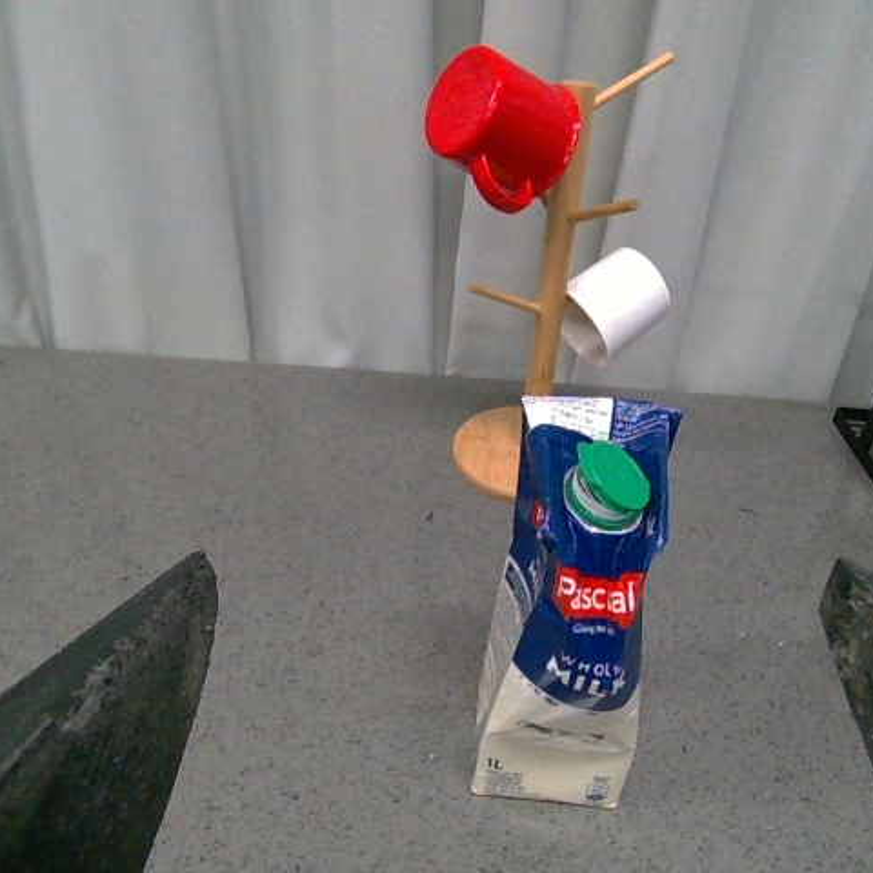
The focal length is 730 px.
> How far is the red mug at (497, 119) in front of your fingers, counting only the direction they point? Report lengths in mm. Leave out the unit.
367
